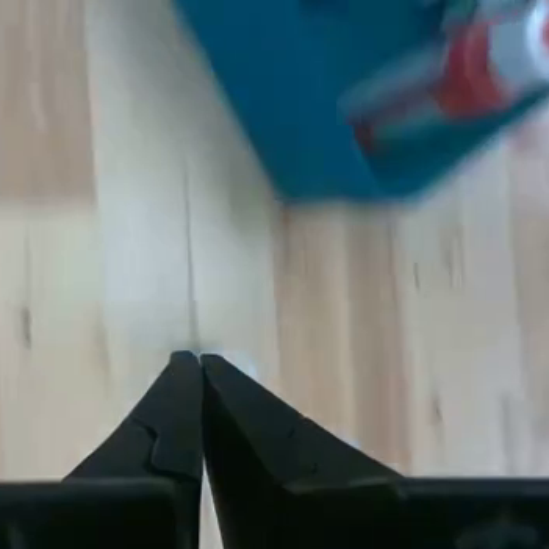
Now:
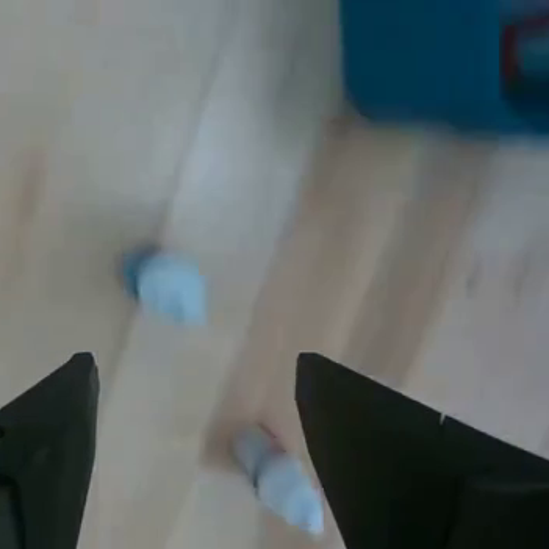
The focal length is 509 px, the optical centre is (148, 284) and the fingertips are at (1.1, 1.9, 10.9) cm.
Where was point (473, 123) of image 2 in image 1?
[360, 192]
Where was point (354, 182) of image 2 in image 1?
[307, 251]
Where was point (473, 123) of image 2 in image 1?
[360, 192]
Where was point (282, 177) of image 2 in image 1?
[260, 265]
